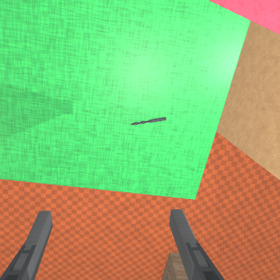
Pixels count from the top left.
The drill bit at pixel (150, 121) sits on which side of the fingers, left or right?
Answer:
right
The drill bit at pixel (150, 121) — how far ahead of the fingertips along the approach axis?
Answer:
30.1 cm
